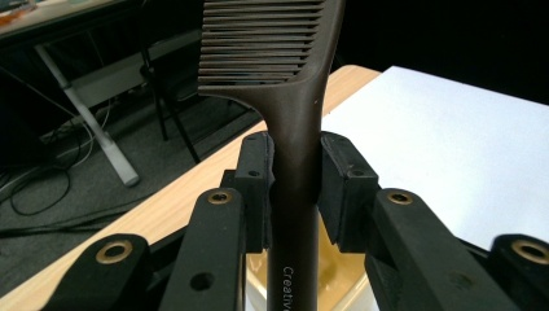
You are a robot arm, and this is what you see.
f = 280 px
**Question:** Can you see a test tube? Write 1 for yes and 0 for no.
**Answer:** 0

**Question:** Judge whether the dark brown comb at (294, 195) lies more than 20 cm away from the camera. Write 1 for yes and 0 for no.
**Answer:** 0

